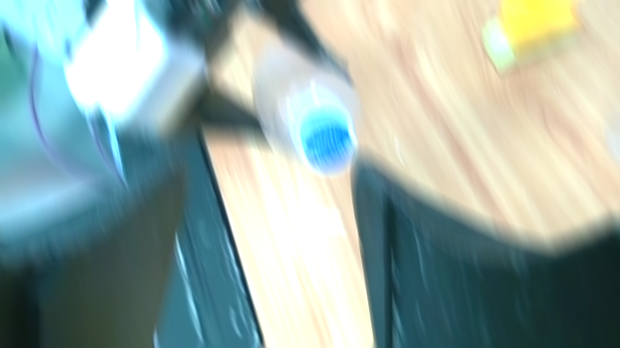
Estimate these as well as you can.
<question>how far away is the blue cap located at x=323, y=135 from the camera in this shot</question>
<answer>211 millimetres</answer>
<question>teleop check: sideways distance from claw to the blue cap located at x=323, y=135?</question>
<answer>25 millimetres right</answer>
